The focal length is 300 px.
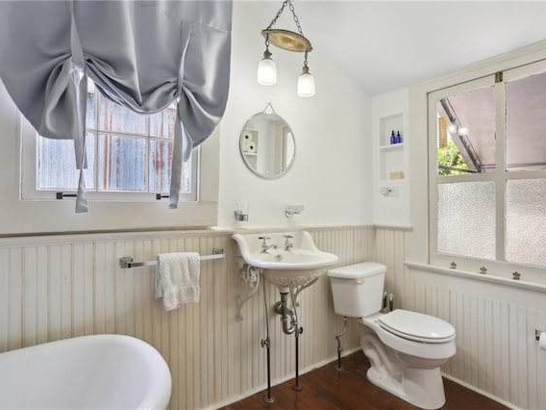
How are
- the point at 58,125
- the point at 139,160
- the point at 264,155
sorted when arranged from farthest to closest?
the point at 264,155 → the point at 139,160 → the point at 58,125

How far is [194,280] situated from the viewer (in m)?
1.62

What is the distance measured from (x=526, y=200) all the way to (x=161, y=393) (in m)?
2.24

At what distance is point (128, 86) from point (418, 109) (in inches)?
81.8

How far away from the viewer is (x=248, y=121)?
1.98 m

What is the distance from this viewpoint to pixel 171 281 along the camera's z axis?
1565 mm

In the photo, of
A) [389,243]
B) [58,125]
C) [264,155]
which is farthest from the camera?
[389,243]

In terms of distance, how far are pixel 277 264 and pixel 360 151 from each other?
151cm

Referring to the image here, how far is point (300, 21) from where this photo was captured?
7.02 feet

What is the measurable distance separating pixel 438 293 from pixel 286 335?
3.89 ft

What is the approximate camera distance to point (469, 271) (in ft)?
6.79

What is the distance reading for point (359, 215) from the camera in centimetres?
258

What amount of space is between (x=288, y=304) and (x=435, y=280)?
1140mm

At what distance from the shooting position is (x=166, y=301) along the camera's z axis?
1537 millimetres

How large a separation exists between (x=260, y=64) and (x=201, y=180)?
762 mm

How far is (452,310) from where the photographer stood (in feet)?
7.00

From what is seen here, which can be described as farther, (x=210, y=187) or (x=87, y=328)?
(x=210, y=187)

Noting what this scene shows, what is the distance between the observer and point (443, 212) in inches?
88.5

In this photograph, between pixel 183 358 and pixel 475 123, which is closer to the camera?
pixel 183 358

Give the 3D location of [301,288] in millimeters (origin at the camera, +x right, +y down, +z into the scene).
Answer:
(181, 527, 1878)

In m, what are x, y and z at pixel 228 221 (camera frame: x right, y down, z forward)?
(-0.28, 0.11, 1.90)

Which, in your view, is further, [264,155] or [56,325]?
[264,155]

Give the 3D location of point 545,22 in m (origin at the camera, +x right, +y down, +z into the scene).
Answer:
(1.52, -1.02, 1.62)
